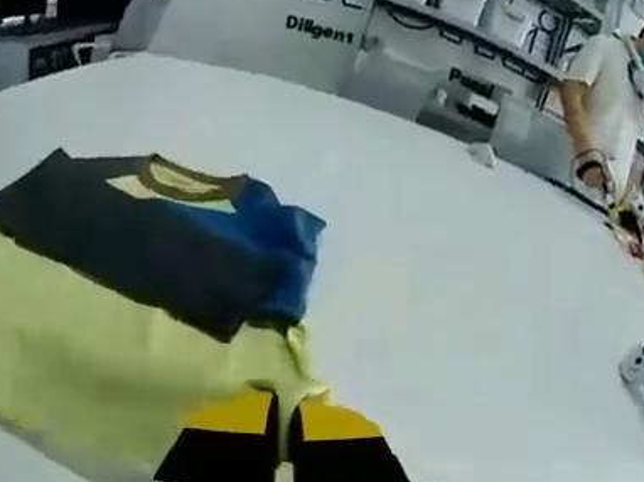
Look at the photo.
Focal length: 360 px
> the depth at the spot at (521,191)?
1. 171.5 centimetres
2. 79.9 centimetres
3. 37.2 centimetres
2. 79.9 centimetres
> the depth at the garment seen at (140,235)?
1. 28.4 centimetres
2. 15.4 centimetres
1. 28.4 centimetres
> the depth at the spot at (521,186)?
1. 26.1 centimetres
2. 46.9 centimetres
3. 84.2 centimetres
3. 84.2 centimetres
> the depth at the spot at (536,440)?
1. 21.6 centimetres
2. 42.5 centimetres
1. 21.6 centimetres
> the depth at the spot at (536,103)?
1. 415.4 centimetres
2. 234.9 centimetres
2. 234.9 centimetres
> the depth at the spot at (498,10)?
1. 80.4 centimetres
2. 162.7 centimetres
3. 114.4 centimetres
2. 162.7 centimetres
